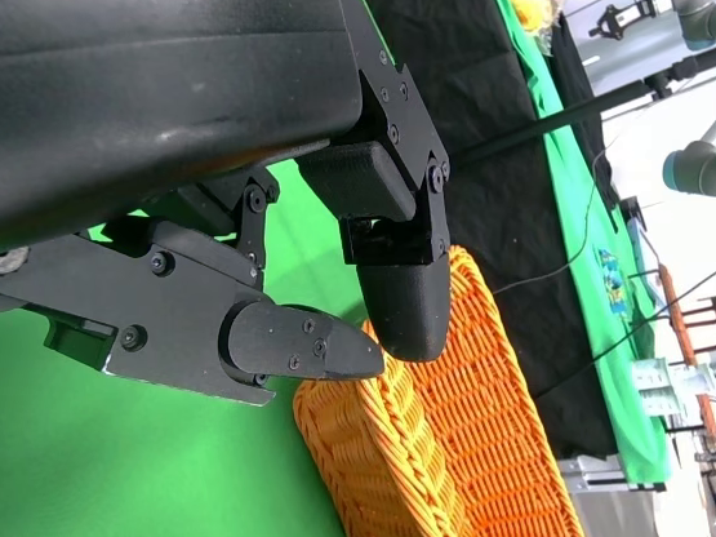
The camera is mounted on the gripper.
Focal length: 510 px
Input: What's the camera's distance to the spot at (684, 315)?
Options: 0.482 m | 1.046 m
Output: 1.046 m
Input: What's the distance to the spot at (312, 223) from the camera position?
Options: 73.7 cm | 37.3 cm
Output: 37.3 cm
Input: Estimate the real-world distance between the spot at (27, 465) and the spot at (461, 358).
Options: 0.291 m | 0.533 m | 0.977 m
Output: 0.291 m
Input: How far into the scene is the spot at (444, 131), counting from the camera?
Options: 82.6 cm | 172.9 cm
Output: 82.6 cm
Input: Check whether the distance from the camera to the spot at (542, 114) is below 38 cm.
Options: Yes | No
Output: No
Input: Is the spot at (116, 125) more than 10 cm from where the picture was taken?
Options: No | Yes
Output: No
